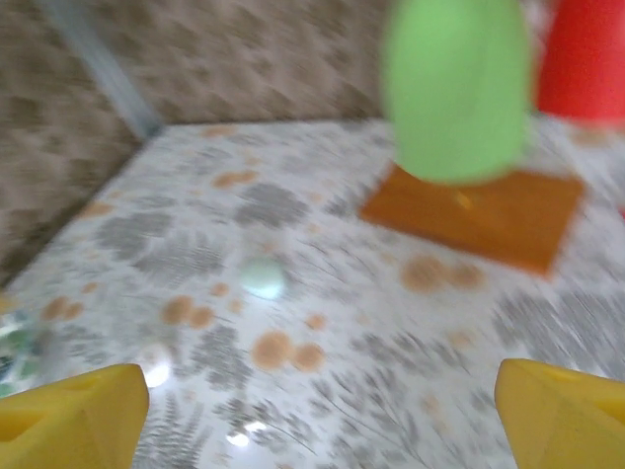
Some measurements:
Operator: Distance of pixel (261, 44) from the lens?
Robot: 61.3cm
Operator: Kindly provide the distance between pixel (261, 44) and pixel (199, 201).
Robot: 26.9cm
Operator: Which object, pixel (21, 232) or pixel (550, 188), has more distance to the camera?
Robot: pixel (21, 232)
Operator: How much further away from here is pixel (409, 186) than pixel (533, 216)?
Robot: 8.4cm
Operator: Figure out whether pixel (275, 284) or pixel (199, 201) is nearer the camera.
Robot: pixel (275, 284)
